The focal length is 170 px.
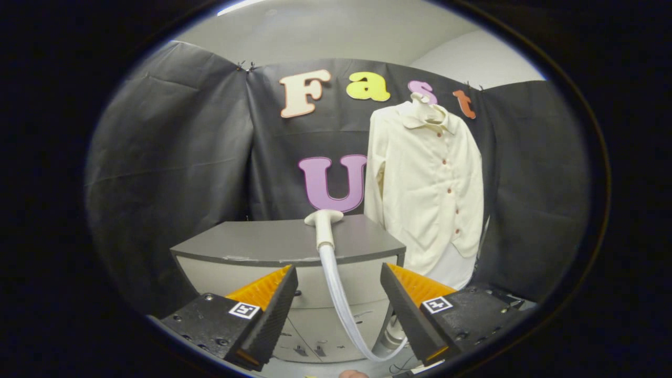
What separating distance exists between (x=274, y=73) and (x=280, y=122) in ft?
1.307

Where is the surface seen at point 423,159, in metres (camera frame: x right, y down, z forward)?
(0.271, -0.134, 0.502)

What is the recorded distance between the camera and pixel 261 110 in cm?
71.0

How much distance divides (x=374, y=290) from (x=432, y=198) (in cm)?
37.1

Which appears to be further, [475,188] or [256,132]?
[256,132]

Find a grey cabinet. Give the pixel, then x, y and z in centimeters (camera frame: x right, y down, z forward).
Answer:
(252, 243), at (-22.2, 14.0, 38.1)

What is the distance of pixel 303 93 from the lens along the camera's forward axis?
28.24 inches

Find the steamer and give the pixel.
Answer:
[393,335]

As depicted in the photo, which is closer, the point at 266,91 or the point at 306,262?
the point at 306,262

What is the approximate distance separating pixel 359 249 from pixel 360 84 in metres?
0.916

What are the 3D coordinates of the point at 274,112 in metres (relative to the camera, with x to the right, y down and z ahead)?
(-0.329, -0.479, 0.724)

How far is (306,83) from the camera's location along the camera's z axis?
71.7 cm

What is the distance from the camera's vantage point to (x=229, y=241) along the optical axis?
389 millimetres

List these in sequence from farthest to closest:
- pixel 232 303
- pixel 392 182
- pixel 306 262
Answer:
pixel 392 182, pixel 306 262, pixel 232 303

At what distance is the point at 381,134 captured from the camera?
491mm

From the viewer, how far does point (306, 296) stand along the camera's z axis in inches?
12.60

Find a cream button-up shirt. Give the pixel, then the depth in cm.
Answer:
(427,184), 50.7 cm

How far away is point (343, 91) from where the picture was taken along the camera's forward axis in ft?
2.442

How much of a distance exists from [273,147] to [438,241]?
837mm

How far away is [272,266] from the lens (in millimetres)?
302
